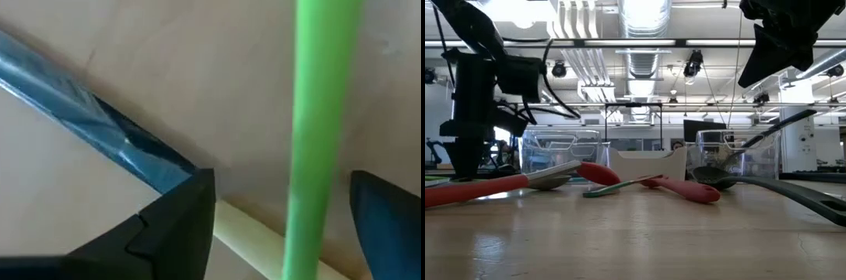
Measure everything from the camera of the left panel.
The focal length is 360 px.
* **L/R of the green handle located at (x=328, y=86) w.r.t. gripper:** Right
* **the metal blade located at (x=29, y=76) forward separation from fingertips along the gripper's pointing direction:** 0.006 m
* **required lateral move for the cream stick located at (x=246, y=233):** Left
